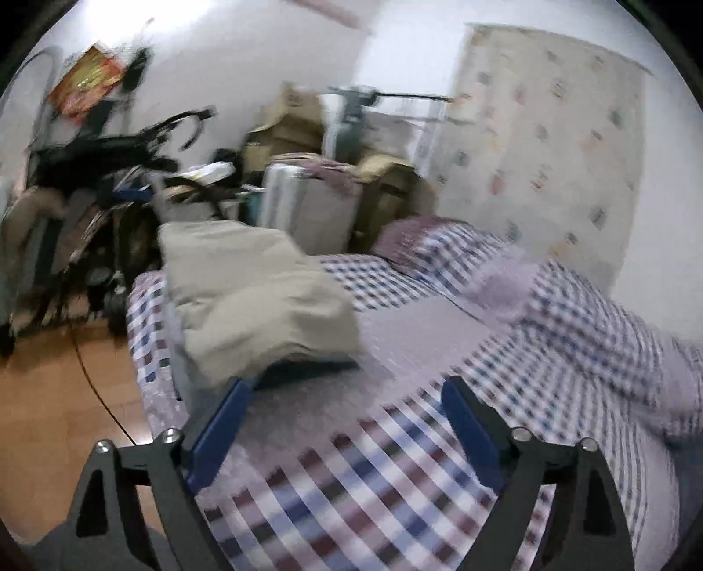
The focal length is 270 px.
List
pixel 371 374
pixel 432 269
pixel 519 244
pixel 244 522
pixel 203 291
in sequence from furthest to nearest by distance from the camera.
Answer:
pixel 519 244, pixel 432 269, pixel 371 374, pixel 203 291, pixel 244 522

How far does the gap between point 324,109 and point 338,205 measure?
2.466 ft

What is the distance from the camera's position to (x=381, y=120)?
1515mm

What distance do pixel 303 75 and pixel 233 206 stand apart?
1224 mm

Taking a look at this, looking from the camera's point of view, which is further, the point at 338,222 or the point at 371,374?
the point at 338,222

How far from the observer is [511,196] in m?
1.13

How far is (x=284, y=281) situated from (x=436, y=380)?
13.34 inches

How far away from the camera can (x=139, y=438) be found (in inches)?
24.08

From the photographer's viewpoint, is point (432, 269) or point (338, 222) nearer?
point (432, 269)

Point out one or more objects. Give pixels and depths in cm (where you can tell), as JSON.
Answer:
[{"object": "checked bedspread", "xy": [396, 461], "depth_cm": 30.3}, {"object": "grey cloth", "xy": [267, 311], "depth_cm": 32.4}, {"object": "wooden floor", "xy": [57, 387]}, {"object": "pale lilac cloth", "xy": [505, 286], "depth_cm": 80.6}]

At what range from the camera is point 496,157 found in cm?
113.1

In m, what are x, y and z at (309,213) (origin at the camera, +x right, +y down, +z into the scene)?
(-0.168, -0.418, 1.188)

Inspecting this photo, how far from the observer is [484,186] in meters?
1.22

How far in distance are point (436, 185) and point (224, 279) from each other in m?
1.43

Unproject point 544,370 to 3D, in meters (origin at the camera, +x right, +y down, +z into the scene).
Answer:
(0.576, 0.190, 0.619)

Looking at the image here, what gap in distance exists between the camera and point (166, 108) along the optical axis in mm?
1079

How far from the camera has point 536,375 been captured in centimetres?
58.5

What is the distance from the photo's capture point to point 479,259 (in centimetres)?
92.1
